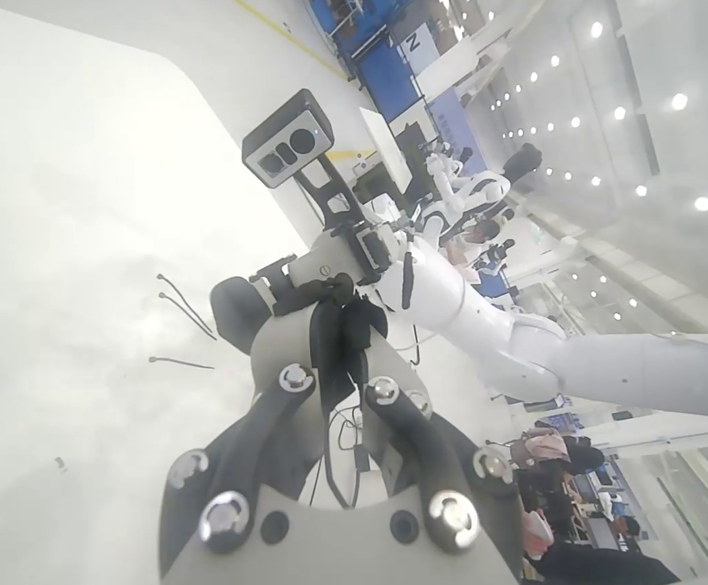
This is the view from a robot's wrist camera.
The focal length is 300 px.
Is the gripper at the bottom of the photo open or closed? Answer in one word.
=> Closed
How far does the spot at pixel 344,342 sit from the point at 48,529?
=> Around 26 cm, point to point.
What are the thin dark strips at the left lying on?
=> A white surface
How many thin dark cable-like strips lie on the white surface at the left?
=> Three
